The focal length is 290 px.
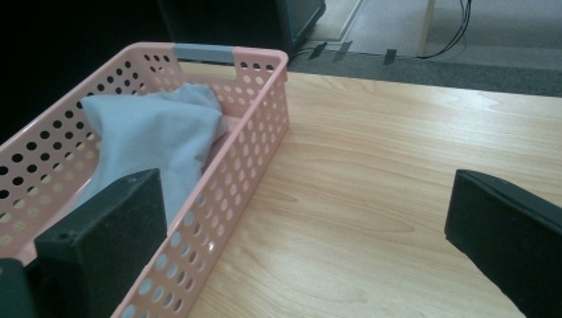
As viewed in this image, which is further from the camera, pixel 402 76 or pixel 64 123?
pixel 402 76

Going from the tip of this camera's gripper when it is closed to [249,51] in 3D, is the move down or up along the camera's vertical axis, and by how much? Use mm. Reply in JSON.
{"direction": "up", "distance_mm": 113}

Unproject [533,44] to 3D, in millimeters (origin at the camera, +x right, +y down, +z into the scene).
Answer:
(1191, -539, 1349)

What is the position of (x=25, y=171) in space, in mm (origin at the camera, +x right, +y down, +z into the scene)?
(-238, 12, 268)

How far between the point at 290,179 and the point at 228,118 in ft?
0.401

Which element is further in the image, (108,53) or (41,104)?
(108,53)

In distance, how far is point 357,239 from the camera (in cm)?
23.0

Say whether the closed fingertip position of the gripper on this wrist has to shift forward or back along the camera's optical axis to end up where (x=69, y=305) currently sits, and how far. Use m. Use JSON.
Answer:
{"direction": "back", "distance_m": 0.056}

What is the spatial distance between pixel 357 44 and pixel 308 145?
152.0cm

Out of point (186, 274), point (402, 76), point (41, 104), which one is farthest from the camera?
point (402, 76)

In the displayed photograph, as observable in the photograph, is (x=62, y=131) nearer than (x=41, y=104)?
Yes

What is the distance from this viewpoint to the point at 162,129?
25.5 cm

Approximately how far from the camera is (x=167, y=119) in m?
0.259

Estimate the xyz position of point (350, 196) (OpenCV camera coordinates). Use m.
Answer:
(0.062, 0.034, 0.256)

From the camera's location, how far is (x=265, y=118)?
260 mm

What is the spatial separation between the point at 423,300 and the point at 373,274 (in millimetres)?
35

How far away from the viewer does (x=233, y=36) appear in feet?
4.798

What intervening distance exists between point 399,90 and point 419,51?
4.386 ft

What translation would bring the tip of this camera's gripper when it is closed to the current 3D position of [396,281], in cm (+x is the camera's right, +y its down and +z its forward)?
(7.4, 8.1, 9.2)

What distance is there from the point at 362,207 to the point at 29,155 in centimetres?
31.0

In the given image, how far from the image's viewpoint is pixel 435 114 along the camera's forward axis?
0.982 feet

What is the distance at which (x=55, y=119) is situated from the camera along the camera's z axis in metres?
0.282

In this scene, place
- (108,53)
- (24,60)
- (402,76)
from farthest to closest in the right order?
(402,76) → (108,53) → (24,60)

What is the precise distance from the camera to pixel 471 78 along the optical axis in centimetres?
127.4

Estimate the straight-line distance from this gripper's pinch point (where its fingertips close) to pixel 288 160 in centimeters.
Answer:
18.3

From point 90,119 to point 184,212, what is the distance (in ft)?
0.548

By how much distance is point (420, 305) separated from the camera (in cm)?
19.3
